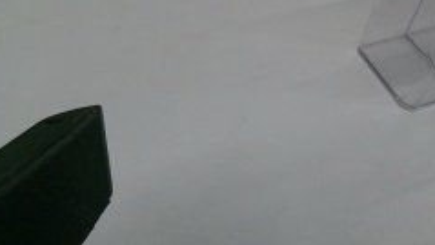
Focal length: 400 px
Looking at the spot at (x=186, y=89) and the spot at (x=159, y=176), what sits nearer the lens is the spot at (x=159, y=176).
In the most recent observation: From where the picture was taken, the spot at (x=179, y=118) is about 219 mm away.
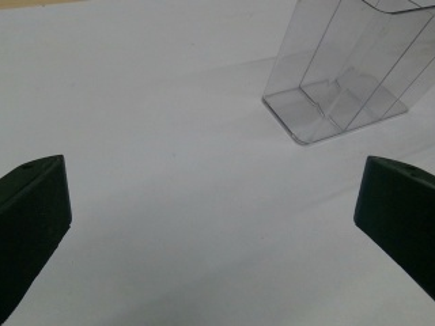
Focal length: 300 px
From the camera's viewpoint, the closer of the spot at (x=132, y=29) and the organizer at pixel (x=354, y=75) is the organizer at pixel (x=354, y=75).
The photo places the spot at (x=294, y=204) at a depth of 197 mm.
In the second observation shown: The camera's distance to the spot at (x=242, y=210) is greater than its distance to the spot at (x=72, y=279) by 41 mm.
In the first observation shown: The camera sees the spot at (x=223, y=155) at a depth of 205 mm.
